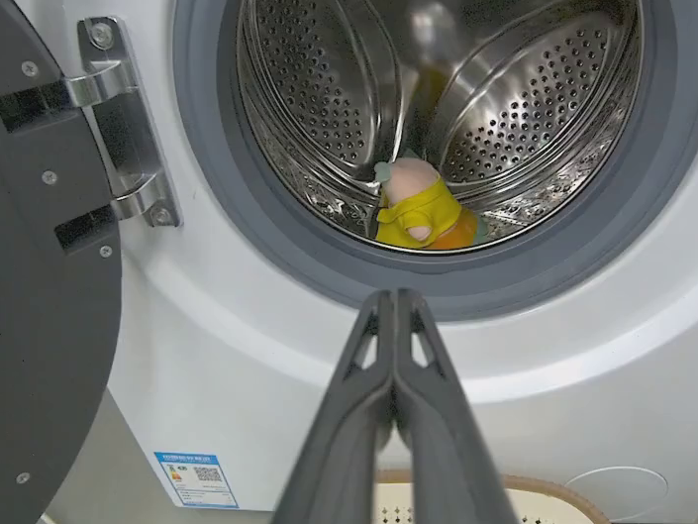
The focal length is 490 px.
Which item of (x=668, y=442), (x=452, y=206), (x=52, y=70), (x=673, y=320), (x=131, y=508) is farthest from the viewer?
(x=131, y=508)

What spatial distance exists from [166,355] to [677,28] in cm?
44.4

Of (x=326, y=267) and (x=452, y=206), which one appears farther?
(x=452, y=206)

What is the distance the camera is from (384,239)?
0.541 metres

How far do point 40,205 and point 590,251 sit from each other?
1.160ft

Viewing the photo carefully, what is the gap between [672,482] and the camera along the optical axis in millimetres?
448

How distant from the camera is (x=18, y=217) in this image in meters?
0.281

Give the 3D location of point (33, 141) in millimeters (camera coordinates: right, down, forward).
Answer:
(-170, -65, 277)

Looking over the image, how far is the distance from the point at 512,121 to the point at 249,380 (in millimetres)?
430

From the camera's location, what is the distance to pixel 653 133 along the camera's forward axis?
11.55 inches

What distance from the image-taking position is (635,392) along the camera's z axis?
0.382 metres

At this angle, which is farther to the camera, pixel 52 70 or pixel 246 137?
pixel 246 137

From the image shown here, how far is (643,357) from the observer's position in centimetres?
35.9

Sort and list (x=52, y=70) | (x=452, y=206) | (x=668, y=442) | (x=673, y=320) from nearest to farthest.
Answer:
(x=52, y=70) < (x=673, y=320) < (x=668, y=442) < (x=452, y=206)

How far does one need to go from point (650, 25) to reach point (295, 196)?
29.1cm

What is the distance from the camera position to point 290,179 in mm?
436

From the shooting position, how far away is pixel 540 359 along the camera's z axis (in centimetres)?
40.0

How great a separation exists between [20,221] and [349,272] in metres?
0.216

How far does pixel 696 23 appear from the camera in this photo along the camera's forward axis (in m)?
0.247

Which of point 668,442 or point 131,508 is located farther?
point 131,508

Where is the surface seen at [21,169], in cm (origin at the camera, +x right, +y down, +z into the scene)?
(-17.5, -4.9, 27.6)

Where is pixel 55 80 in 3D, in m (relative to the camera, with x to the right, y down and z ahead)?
(-0.159, -0.098, 0.278)

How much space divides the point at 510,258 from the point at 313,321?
0.177 m
